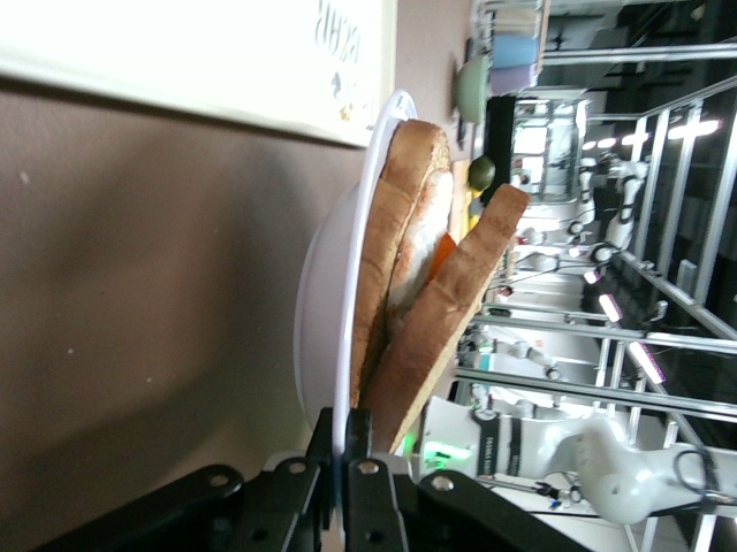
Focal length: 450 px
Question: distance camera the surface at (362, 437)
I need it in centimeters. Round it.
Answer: 14 cm.

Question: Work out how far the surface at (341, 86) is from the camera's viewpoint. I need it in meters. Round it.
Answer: 0.31 m.

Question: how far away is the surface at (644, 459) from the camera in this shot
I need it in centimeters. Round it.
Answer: 73 cm.

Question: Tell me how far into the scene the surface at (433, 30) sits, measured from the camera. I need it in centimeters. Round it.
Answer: 64 cm.

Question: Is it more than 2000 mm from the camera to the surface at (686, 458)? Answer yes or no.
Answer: No.

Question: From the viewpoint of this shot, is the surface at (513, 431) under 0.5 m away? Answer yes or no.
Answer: No.

